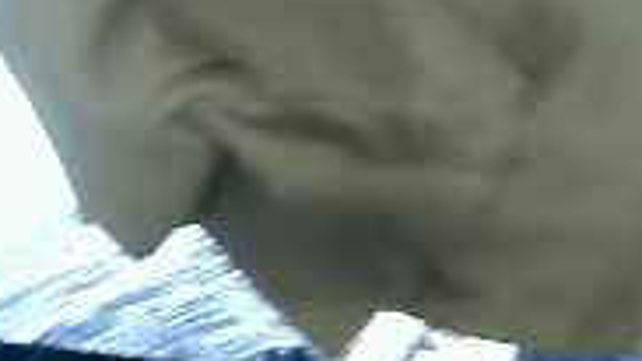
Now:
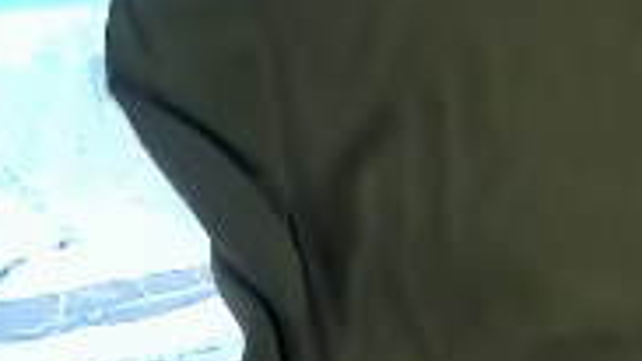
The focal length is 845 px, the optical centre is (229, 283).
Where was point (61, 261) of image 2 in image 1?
out of view
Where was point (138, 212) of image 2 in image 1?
out of view
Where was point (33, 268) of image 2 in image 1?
out of view
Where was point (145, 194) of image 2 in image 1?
out of view
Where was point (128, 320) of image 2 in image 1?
out of view
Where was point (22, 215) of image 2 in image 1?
out of view
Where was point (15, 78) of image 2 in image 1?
out of view
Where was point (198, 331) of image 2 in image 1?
out of view
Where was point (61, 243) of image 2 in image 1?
out of view
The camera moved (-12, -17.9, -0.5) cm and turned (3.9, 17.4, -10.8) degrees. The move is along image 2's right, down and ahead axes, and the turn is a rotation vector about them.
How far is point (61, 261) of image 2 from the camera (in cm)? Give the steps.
In image 1: out of view, so can't triangulate
Depth by eye ≈ 29.0 cm
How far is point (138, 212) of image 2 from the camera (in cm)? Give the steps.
In image 1: out of view, so can't triangulate
Depth by eye ≈ 29.5 cm
